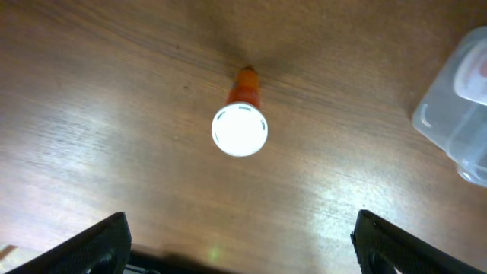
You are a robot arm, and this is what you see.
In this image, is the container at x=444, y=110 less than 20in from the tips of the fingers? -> yep
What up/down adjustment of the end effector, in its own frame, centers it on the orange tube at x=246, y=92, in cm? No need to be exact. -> up: 2
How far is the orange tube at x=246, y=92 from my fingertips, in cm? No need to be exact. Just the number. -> 11
